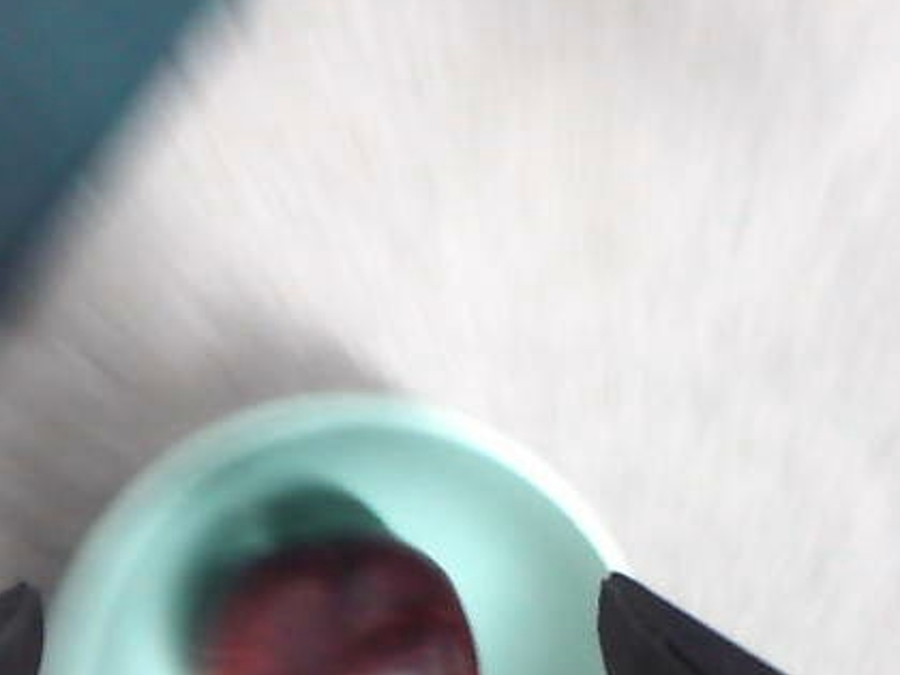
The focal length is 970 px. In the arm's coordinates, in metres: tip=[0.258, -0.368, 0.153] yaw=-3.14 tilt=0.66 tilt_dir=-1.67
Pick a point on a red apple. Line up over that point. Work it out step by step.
Red apple: at (339, 669)
Where the gripper would land: (304, 629)
Offset right in the picture ≈ 0.006 m
Offset up in the picture ≈ -0.007 m
Picture right, in the arm's axes = (cos(yaw), sin(yaw)) = (cos(-3.14), sin(-3.14)) = (-1.000, -0.002)
Picture up, in the arm's axes = (-sin(yaw), cos(yaw)) = (0.002, -1.000)
Move = offset right * picture right + offset up * picture up = 0.006 * (-1.000, -0.002) + (-0.007) * (0.002, -1.000) = (-0.006, 0.007) m
Target = tip + move = (0.258, -0.368) + (-0.006, 0.007) = (0.252, -0.361) m
Distance to move = sqrt((-0.006)^2 + 0.007^2) = 0.009 m
Lined up before moving (within 0.02 m)? 0.009 < 0.02, so yes
